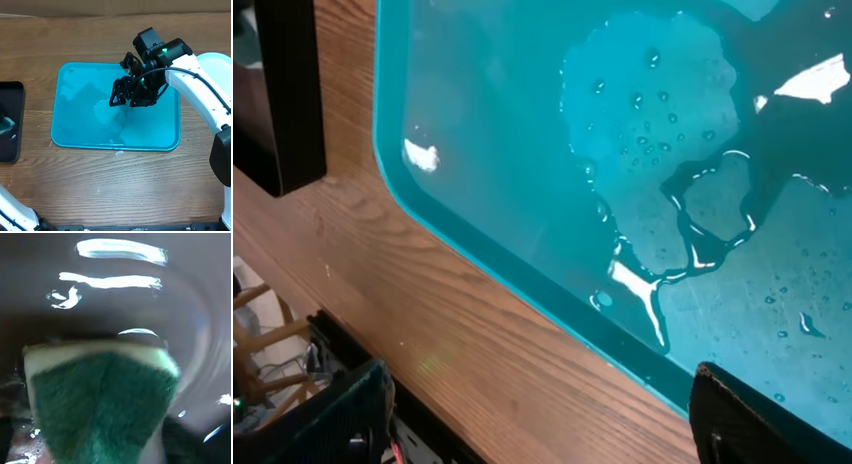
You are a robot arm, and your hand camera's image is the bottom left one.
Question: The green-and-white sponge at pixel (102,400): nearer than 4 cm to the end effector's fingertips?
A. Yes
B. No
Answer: A.

